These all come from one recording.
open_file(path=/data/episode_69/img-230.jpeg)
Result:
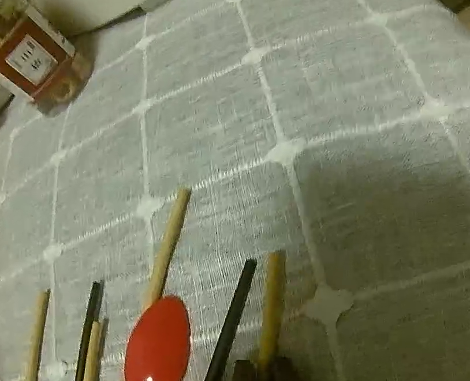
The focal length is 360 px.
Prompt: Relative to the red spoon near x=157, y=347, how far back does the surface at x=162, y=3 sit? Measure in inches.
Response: 5.5

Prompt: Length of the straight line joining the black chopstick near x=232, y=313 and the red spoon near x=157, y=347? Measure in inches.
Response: 1.3

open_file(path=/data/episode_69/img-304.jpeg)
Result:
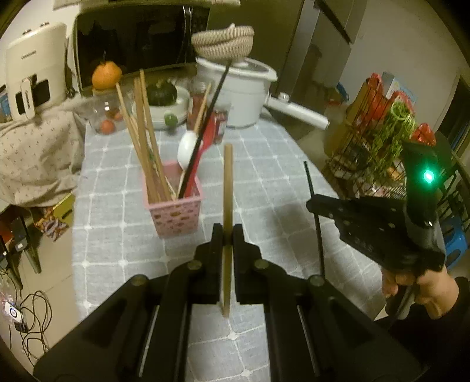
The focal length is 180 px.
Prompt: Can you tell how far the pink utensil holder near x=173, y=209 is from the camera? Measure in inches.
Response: 8.8

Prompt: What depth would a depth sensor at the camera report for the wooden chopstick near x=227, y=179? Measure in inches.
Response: 5.3

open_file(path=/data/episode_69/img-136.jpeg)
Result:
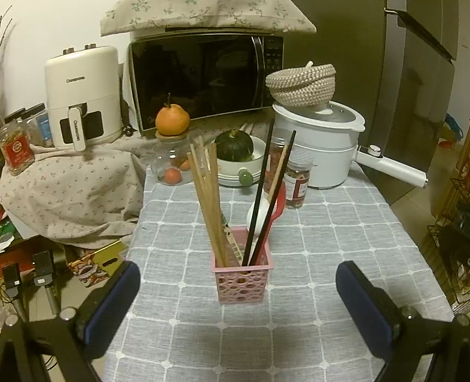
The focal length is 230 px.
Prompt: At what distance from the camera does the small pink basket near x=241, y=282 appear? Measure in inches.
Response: 11.4

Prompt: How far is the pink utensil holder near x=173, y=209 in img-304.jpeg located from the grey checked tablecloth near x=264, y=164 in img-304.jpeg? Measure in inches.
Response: 11.0

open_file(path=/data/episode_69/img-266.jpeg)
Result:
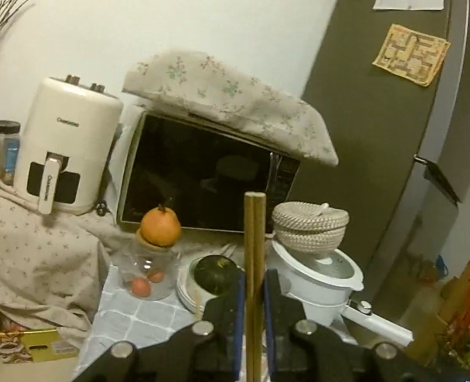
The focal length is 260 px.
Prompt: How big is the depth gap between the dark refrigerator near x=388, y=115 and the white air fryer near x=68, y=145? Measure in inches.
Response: 8.6

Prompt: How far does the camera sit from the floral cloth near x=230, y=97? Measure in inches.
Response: 21.0

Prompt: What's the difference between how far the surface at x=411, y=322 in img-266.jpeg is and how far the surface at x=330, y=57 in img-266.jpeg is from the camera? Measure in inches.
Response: 13.8

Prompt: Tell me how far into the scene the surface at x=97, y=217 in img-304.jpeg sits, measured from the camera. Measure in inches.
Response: 10.4

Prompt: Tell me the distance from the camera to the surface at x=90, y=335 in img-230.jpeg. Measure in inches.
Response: 5.9

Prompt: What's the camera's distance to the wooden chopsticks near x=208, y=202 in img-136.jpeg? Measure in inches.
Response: 11.7

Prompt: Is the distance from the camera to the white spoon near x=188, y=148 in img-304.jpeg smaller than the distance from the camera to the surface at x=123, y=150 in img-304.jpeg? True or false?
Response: True

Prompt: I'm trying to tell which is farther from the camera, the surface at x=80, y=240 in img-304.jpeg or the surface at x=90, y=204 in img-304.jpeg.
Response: surface at x=90, y=204 in img-304.jpeg

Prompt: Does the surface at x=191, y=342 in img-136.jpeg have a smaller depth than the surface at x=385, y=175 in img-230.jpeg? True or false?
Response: False

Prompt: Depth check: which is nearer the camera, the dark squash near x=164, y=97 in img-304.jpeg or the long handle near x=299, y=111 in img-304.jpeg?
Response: dark squash

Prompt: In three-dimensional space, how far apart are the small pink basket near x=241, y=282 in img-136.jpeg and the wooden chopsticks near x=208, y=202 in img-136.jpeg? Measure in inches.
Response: 4.5

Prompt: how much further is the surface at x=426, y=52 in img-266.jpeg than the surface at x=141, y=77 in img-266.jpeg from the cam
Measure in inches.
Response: 6.5

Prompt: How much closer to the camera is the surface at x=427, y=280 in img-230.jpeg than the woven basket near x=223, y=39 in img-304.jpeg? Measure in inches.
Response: 9.0

